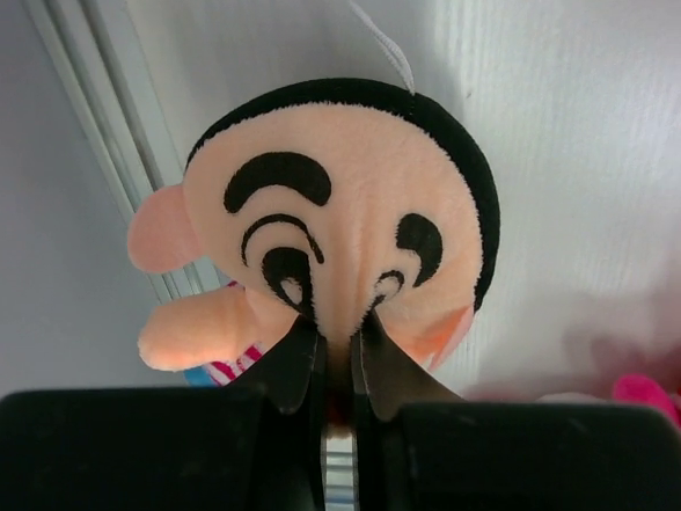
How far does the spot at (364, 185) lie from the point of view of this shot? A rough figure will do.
Roughly 0.11 m from the viewpoint.
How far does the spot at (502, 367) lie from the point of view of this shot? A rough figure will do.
Roughly 0.27 m from the viewpoint.
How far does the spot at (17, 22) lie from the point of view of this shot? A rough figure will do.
Roughly 0.21 m from the viewpoint.
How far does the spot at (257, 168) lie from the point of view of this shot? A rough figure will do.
Roughly 0.12 m from the viewpoint.
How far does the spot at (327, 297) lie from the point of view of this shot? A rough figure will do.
Roughly 0.11 m from the viewpoint.
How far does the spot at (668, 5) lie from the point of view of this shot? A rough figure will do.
Roughly 0.16 m from the viewpoint.
